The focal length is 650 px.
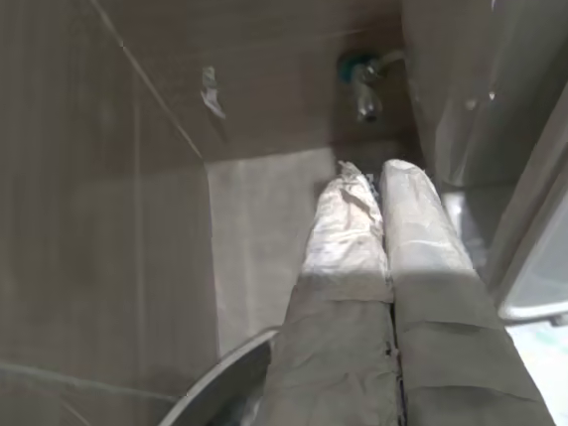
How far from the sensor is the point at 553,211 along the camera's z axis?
10.90 inches

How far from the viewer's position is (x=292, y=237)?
95.8 centimetres

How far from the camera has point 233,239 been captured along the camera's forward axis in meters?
0.975

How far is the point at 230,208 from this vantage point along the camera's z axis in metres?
0.999

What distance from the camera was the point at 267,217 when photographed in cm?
97.9

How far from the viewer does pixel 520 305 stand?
0.366 meters

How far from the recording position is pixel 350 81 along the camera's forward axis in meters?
0.803
